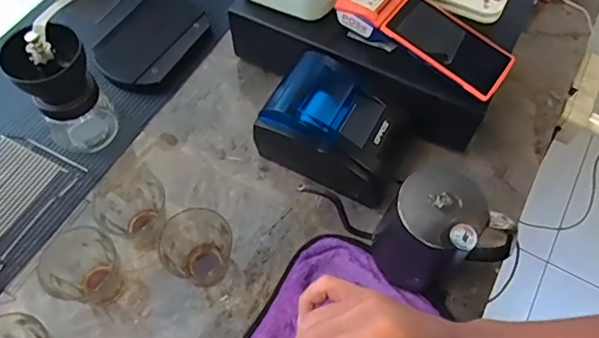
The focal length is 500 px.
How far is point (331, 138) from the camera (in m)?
0.584
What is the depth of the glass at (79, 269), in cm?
55.7
